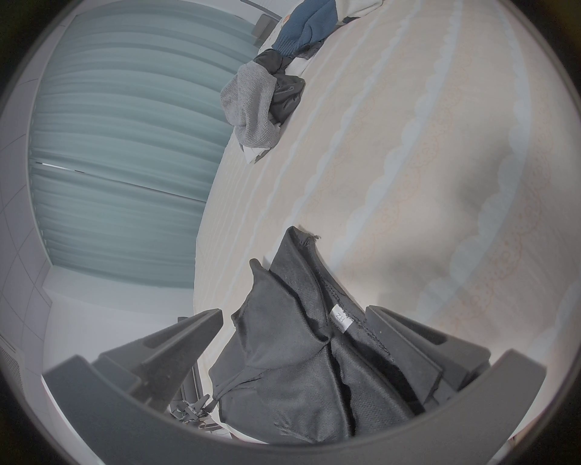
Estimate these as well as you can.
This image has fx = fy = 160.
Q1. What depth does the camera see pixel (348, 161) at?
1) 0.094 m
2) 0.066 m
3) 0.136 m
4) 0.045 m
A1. 3

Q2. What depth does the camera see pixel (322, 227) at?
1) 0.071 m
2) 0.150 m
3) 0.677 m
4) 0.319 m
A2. 2

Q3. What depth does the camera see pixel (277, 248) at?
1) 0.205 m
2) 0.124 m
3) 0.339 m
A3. 1

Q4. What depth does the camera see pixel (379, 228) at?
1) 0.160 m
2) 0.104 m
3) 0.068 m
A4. 2

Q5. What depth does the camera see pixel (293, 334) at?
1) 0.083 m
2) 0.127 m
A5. 2

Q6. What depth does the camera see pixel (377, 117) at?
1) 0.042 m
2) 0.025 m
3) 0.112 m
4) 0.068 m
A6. 3

